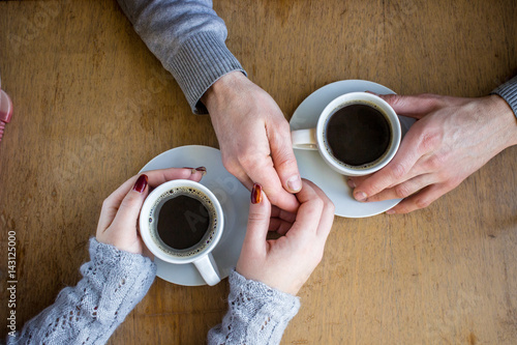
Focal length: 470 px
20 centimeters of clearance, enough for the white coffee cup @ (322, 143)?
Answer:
Yep
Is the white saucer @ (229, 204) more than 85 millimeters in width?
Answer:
Yep
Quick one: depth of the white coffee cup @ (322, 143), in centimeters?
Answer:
47.4
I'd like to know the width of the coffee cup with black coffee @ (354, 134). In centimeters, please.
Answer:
8.7
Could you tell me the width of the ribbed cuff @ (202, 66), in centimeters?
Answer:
7.5
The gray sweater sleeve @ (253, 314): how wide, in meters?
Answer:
0.092
